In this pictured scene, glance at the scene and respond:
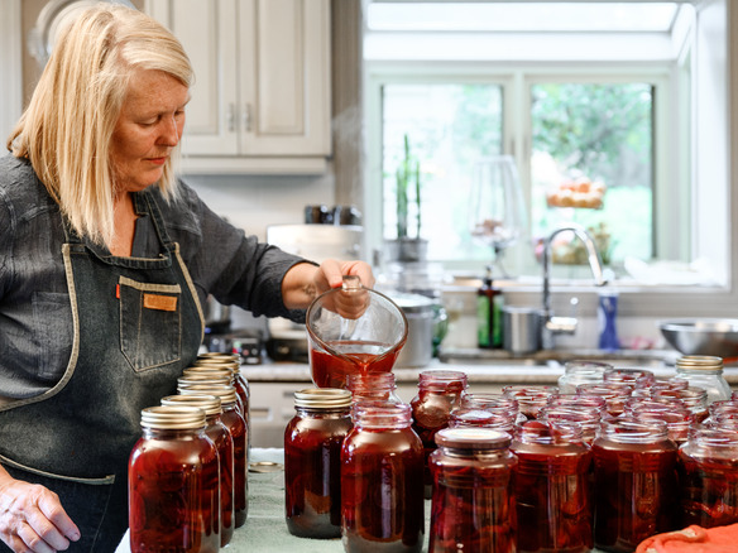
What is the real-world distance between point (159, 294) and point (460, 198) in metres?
3.09

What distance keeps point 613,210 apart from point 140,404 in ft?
11.5

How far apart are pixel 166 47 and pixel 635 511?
103 cm

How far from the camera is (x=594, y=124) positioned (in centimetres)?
455

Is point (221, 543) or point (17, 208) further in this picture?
point (17, 208)

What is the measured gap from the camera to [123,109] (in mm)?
1508

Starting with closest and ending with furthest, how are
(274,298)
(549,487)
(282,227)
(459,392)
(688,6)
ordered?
1. (549,487)
2. (459,392)
3. (274,298)
4. (282,227)
5. (688,6)

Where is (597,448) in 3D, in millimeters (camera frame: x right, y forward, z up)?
(287, 1144, -217)

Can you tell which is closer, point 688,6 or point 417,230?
point 417,230

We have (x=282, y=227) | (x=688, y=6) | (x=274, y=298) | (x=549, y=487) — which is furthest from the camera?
(x=688, y=6)

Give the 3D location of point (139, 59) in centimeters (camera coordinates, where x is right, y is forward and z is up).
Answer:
(-37, 149, 35)

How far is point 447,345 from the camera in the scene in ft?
11.7

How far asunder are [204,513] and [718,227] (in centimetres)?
303

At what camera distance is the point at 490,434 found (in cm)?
104

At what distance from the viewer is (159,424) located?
41.3 inches

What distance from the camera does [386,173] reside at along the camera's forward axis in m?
4.35

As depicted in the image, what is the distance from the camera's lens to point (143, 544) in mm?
1066

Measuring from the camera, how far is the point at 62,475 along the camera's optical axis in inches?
60.2

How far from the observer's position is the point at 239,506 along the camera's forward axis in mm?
1296

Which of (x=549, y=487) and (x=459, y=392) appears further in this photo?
(x=459, y=392)

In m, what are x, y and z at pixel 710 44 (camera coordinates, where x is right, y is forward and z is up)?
(1.40, 3.72, 0.95)

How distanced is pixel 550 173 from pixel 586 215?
28 cm

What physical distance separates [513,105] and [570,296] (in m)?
1.27
